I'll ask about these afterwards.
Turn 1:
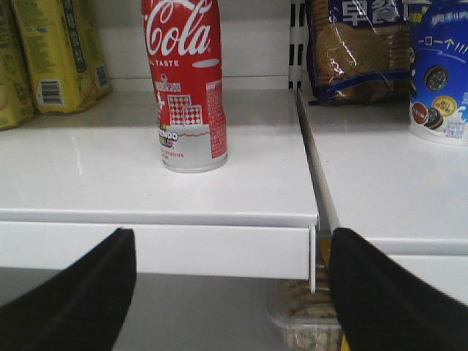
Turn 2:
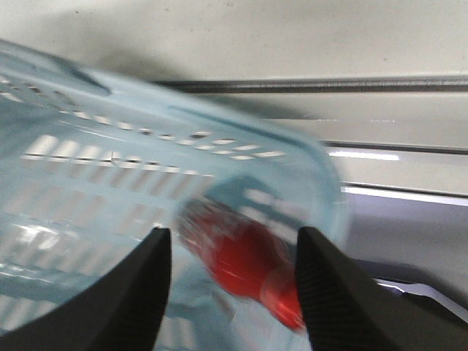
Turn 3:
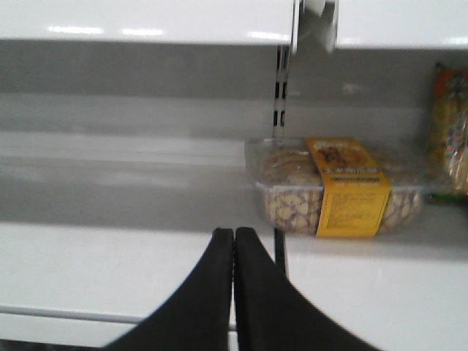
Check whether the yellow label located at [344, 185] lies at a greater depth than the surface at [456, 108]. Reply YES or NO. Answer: NO
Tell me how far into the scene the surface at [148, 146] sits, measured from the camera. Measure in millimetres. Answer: The depth is 663 millimetres.
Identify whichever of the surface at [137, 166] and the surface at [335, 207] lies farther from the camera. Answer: The more distant is the surface at [137, 166].
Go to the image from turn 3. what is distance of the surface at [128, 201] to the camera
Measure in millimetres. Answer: Its depth is about 560 millimetres.
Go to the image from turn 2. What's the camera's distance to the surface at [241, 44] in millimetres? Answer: Maybe 222 millimetres.
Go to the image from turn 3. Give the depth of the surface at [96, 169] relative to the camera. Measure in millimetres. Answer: 657 millimetres from the camera.
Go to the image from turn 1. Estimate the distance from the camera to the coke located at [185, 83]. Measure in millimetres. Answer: Roughly 242 millimetres.
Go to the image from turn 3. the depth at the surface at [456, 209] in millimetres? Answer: Looks like 528 millimetres.
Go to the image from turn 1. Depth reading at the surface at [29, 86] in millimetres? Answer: That's 430 millimetres.
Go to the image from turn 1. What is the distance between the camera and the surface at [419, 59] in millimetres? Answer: The surface at [419, 59] sits about 288 millimetres away.
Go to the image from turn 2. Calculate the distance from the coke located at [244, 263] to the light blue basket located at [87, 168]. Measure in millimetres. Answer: The distance is about 194 millimetres.
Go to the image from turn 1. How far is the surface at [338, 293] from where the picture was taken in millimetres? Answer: The surface at [338, 293] sits about 113 millimetres away.
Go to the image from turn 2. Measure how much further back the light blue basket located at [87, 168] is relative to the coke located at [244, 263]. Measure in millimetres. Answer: Something like 120 millimetres.
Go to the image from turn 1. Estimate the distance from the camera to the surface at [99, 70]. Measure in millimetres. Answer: 504 millimetres.
